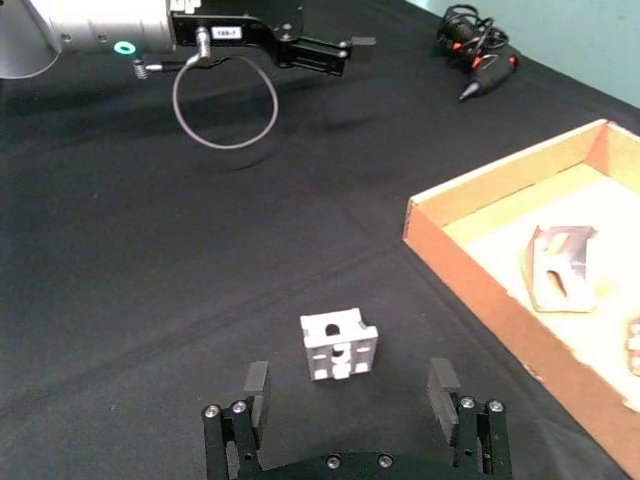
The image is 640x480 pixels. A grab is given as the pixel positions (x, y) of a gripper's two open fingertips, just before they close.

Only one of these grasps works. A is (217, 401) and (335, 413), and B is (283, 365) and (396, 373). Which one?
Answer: B

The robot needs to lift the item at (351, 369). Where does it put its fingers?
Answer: [[277, 366], [402, 365]]

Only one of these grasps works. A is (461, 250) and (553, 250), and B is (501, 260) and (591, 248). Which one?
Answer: B

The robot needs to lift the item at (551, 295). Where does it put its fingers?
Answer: [[510, 266], [601, 262]]

